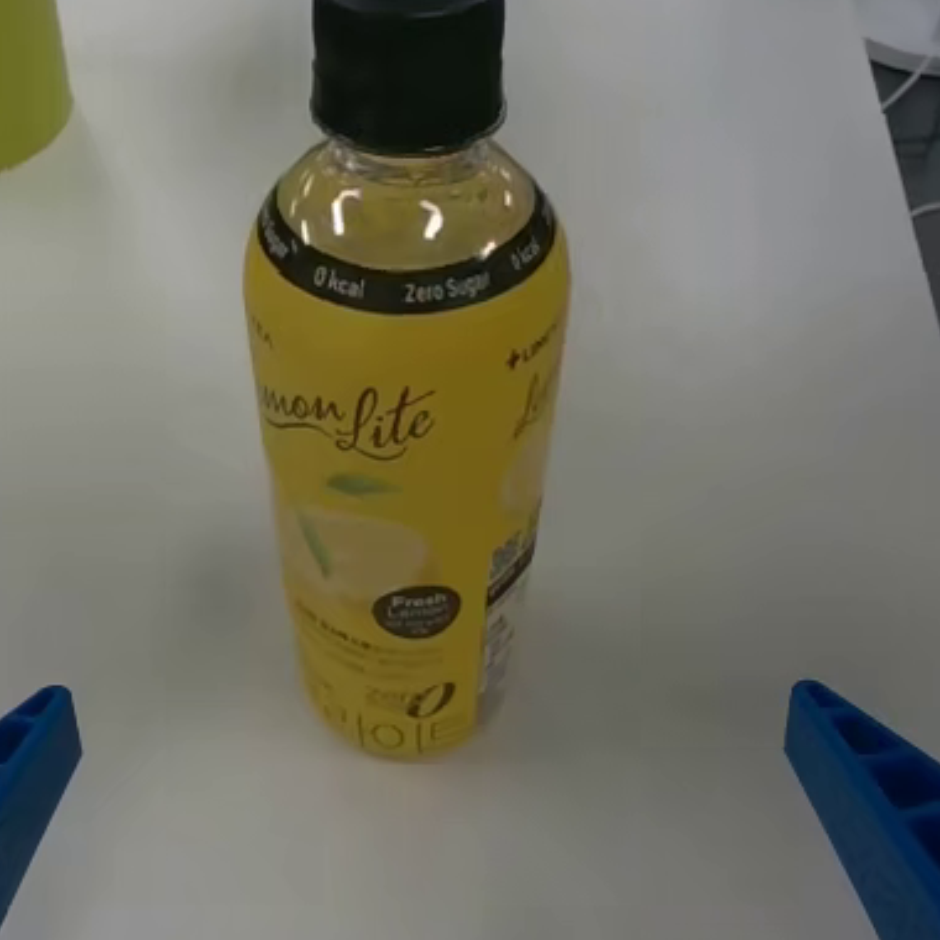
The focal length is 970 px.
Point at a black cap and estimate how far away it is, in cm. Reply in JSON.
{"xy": [409, 48], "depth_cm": 14.1}
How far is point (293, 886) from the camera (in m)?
0.251
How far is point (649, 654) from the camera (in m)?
0.300
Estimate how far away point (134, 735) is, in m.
0.278
